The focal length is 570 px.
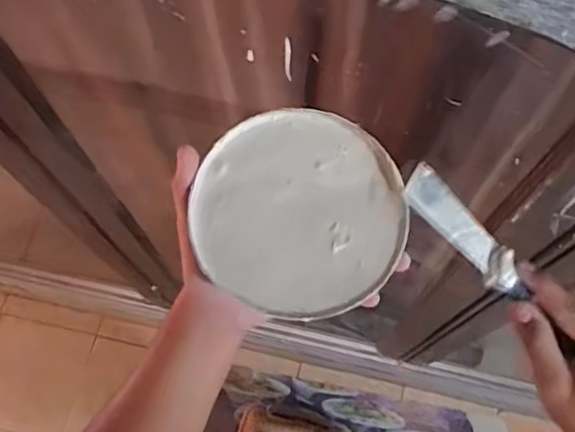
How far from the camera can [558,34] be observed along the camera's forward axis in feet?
1.275

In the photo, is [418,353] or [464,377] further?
[464,377]

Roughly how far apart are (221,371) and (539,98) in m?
0.559

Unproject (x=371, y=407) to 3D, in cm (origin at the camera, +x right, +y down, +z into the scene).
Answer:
(29.4, 67.2, 198.7)

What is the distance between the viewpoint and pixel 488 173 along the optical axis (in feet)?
2.996

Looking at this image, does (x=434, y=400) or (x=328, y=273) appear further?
(x=434, y=400)

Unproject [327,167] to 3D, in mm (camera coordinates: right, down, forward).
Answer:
(30, -36, 417)

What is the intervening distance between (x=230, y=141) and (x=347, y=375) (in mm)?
1734

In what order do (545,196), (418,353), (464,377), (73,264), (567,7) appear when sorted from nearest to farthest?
(567,7) < (545,196) < (418,353) < (464,377) < (73,264)

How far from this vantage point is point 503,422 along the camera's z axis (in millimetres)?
1903

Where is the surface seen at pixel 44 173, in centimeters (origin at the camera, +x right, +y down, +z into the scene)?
(-36.8, -6.4, 86.7)

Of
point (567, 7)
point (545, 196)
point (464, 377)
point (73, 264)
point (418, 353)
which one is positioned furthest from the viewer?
point (73, 264)

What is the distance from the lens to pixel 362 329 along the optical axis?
6.555 feet

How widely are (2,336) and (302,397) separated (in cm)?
109.1

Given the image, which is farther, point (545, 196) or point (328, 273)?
point (545, 196)

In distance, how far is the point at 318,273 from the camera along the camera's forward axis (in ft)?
1.303

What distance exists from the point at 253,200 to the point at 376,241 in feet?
0.302

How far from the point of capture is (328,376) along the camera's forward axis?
2.023 meters

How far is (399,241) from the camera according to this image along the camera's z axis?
1.301 feet

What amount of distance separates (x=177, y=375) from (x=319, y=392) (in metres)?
1.672

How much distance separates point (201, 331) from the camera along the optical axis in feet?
1.420

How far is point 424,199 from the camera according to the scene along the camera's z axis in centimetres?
40.7

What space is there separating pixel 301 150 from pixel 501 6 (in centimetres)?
16.7
